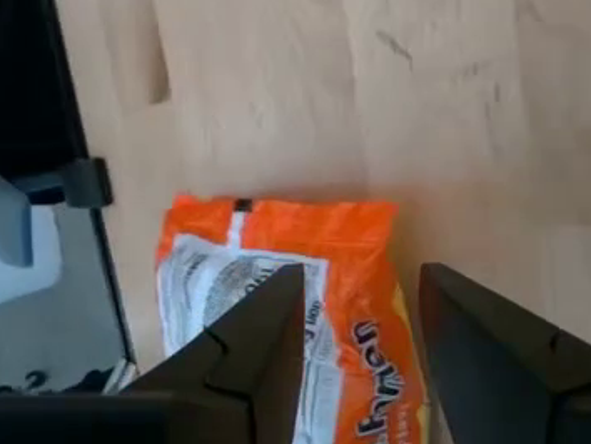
hand lined up w/ the snack bag located at [229, 239] to within 2 centimetres?
=> no
Estimate how much forward motion is left before the fingertips draw level with the snack bag located at [229, 239].
=> The along-axis distance from the fingertips to the snack bag located at [229, 239] works out to 6.4 centimetres.
